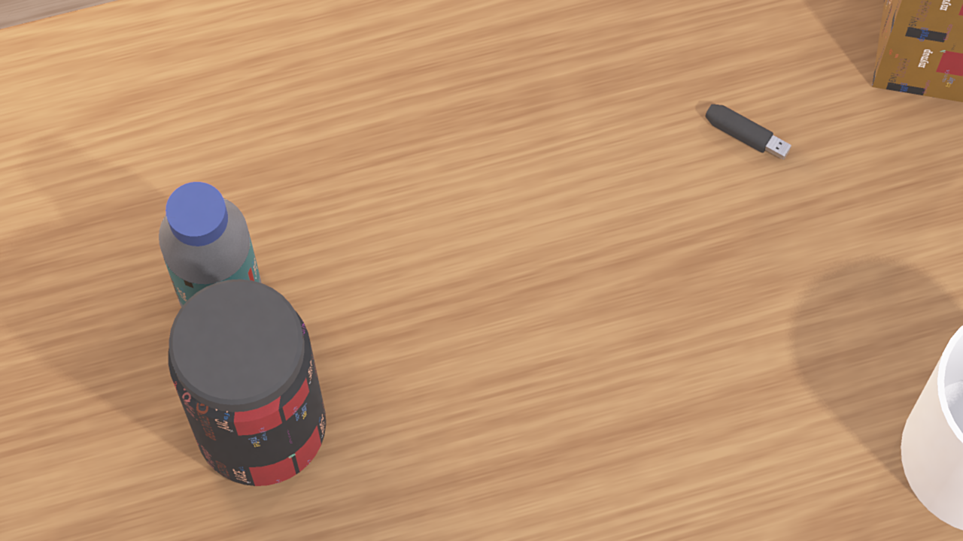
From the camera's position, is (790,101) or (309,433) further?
(790,101)

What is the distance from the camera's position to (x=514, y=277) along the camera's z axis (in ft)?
4.127

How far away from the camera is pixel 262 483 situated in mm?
1204

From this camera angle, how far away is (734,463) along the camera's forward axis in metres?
1.218

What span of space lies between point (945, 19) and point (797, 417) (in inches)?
8.86

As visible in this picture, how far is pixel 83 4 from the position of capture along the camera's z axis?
201.5 centimetres

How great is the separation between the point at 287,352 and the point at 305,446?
100 millimetres

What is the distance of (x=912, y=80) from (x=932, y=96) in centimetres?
2.0

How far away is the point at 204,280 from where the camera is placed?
1.182 metres

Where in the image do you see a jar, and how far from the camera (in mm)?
[247,382], 1094 mm

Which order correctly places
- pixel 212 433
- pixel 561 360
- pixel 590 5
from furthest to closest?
pixel 590 5, pixel 561 360, pixel 212 433

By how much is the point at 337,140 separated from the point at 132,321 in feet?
0.505

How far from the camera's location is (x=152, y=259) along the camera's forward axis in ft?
4.143

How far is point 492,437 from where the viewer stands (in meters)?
1.224

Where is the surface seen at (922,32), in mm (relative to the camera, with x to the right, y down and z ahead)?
(237, -128, 1232)

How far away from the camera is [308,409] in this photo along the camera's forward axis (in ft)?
3.771

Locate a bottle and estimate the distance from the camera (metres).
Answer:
[205, 240], 1.155 metres

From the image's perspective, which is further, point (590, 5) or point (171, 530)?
point (590, 5)

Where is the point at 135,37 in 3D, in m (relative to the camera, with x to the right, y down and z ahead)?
(-0.198, -0.133, 1.314)
